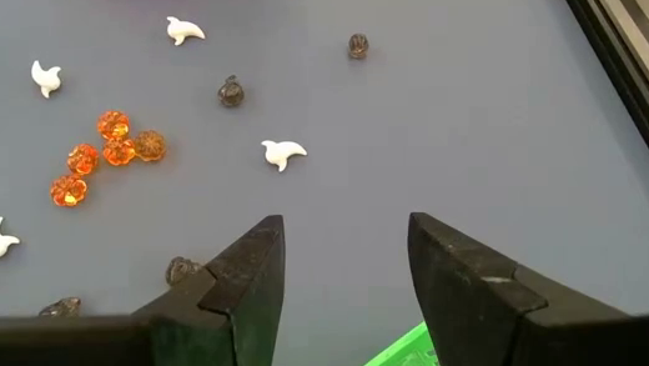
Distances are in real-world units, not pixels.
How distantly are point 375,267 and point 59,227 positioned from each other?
22.1 centimetres

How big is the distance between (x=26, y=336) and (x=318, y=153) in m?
0.29

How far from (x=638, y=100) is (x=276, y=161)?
1.049 feet

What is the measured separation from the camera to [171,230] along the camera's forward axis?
281mm

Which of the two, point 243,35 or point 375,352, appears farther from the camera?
point 243,35

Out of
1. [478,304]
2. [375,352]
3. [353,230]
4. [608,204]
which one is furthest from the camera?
[608,204]

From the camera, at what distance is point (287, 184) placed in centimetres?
30.4

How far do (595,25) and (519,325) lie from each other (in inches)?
17.48

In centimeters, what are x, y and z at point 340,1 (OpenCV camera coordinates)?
(1.5, -17.6, 39.1)

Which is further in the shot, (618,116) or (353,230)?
(618,116)

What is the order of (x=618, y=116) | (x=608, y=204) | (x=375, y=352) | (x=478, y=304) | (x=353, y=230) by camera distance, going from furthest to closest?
(x=618, y=116), (x=608, y=204), (x=353, y=230), (x=375, y=352), (x=478, y=304)

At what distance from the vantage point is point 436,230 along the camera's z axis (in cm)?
9.4

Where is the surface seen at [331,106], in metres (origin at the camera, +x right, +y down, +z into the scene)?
(0.005, -0.063, 0.338)

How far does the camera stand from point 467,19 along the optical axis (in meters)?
0.40

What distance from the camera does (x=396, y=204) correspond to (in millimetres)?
306

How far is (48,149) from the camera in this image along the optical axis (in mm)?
299

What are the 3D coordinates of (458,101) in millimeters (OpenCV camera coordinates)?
(114, -69, 351)

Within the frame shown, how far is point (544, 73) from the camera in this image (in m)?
0.37

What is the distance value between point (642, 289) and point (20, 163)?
459mm

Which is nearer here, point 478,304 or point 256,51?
point 478,304

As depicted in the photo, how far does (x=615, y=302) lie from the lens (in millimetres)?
290

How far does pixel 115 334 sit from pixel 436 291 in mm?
69

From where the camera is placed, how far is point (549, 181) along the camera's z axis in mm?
325
